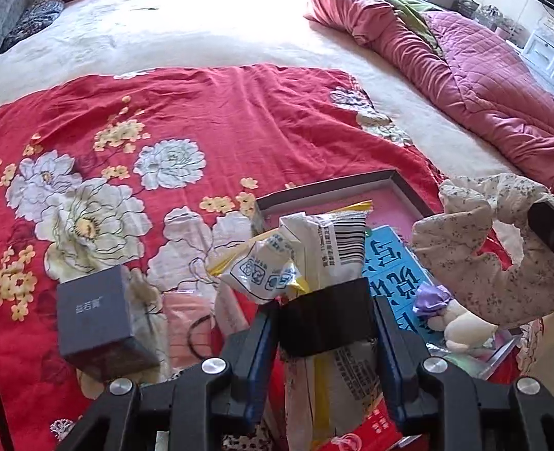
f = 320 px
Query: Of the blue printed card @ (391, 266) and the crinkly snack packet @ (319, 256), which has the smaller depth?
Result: The nearer one is the crinkly snack packet.
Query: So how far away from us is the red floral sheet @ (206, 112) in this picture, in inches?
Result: Depth: 20.5 in.
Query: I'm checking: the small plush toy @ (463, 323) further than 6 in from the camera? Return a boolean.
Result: True
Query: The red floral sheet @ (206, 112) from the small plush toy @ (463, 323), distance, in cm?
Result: 50.0 cm
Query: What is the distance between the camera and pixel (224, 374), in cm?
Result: Approximately 7.8 cm.
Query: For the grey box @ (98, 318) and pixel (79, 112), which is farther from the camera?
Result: It's pixel (79, 112).
